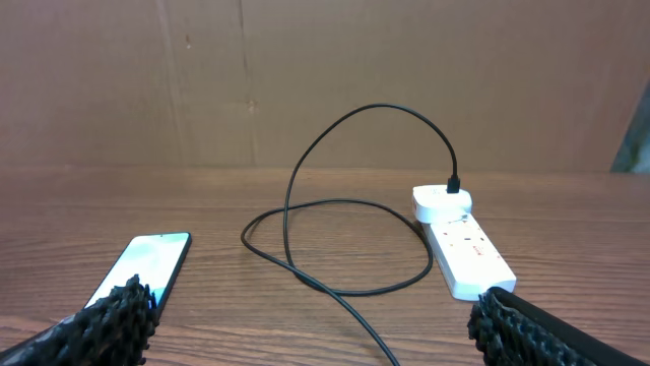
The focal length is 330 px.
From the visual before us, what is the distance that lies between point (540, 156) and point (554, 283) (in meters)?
0.333

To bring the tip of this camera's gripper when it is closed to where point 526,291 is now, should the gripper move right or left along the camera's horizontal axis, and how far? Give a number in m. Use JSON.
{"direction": "right", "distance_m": 0.211}

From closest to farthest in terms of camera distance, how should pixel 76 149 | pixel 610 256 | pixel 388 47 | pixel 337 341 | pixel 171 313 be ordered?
pixel 337 341 < pixel 171 313 < pixel 610 256 < pixel 388 47 < pixel 76 149

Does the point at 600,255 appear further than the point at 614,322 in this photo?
Yes

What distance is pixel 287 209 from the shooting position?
46.1 cm

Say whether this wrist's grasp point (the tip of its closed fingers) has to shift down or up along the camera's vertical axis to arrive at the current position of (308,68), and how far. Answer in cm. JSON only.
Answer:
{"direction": "up", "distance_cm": 23.0}

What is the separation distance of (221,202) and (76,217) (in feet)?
0.693

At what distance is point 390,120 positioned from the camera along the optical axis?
0.594m

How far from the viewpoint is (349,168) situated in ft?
2.068

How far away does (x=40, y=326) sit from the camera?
30.9 cm

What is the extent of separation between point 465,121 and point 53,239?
65.8 centimetres

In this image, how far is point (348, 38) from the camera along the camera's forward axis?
1.785 feet

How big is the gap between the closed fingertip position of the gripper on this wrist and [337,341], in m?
0.222

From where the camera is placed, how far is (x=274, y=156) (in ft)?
2.094

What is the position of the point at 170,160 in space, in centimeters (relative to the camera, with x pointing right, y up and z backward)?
(-30.4, 4.3, -65.8)

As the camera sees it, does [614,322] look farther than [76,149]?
No

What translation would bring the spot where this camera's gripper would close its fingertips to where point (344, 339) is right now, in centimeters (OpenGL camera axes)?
(2.0, -10.5, -19.7)

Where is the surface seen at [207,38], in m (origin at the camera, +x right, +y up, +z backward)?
(-0.196, 0.245, -0.560)

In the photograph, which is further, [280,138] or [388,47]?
[280,138]

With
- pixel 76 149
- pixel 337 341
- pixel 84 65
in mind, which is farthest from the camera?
pixel 76 149

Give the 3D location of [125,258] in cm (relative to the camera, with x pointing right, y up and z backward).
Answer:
(-23.2, -9.1, -38.6)

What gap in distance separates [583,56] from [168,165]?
763 millimetres

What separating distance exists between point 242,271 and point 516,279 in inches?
11.31

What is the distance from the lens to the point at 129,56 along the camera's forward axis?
581 millimetres

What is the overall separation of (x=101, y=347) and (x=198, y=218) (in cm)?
43.0

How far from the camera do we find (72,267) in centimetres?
38.4

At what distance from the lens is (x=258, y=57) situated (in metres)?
0.567
